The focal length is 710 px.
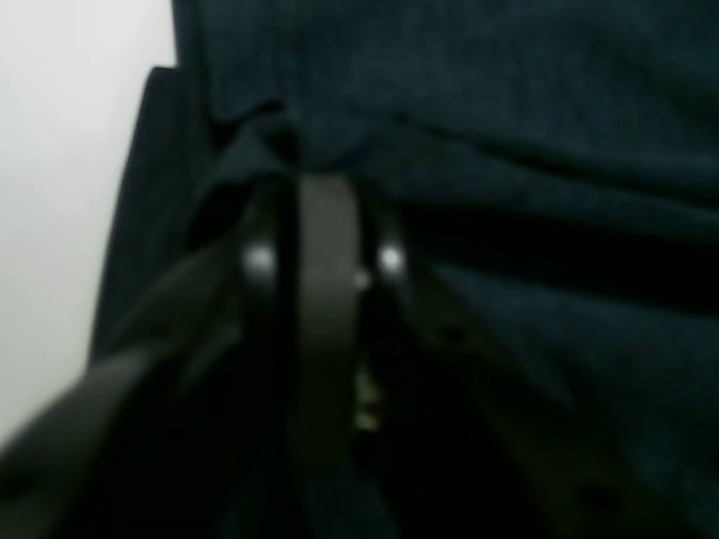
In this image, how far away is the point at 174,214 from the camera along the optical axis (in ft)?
0.441

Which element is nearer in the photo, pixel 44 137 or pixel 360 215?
pixel 360 215

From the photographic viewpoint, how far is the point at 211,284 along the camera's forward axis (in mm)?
94

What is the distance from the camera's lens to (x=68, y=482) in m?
0.060

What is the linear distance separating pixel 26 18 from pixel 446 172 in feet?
0.305

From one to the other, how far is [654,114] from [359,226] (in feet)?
0.236

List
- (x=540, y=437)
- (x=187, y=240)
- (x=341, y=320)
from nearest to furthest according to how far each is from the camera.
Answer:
1. (x=540, y=437)
2. (x=341, y=320)
3. (x=187, y=240)

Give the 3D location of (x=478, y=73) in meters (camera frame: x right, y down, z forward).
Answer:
(0.023, -0.039, 0.141)

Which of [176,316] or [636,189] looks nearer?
[176,316]

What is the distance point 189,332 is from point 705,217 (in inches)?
3.94

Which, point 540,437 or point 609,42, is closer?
point 540,437

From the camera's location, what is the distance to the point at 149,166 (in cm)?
13.7

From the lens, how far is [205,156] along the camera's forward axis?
134 millimetres

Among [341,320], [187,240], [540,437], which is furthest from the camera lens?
[187,240]

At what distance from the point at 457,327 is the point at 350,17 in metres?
0.077

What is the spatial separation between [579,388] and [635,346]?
0.013 metres

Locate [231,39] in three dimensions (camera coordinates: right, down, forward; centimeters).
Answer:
(-2.5, -4.5, 13.6)

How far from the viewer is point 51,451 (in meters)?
0.064

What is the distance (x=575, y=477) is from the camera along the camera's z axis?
0.215 feet

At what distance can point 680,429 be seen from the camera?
130 mm

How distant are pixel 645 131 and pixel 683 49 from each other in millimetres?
20

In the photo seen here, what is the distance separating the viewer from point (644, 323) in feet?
0.439

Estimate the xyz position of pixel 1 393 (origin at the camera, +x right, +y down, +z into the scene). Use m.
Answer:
(-0.069, 0.024, 0.130)
